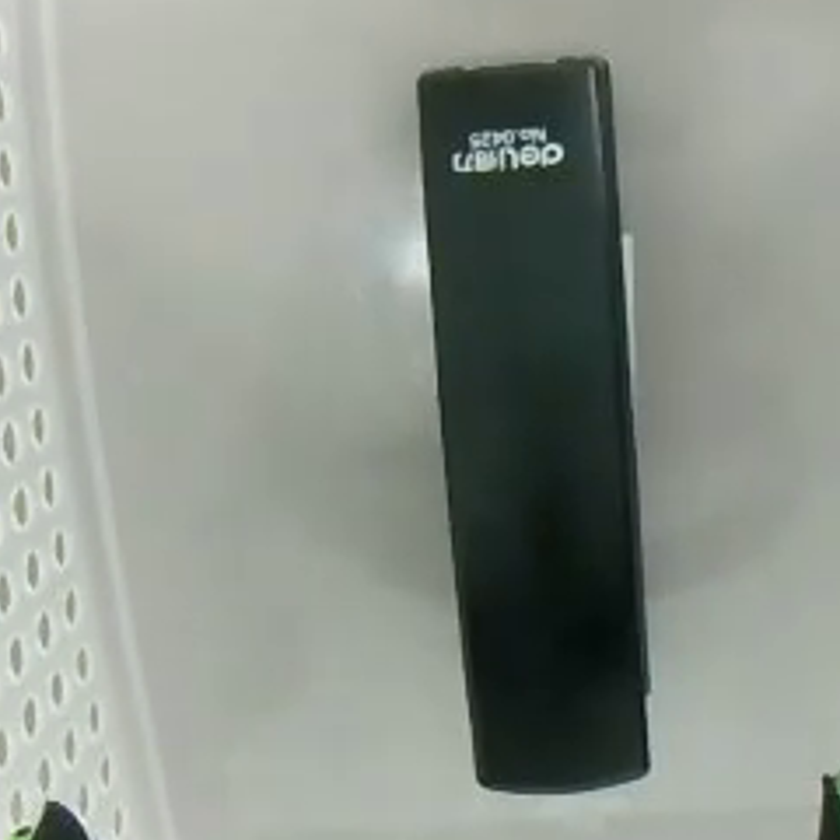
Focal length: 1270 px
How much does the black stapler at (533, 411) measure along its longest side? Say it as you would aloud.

one hundred eleven millimetres

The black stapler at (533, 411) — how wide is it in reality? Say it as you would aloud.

twenty-eight millimetres

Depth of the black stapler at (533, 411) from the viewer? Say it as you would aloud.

one hundred eighty-eight millimetres

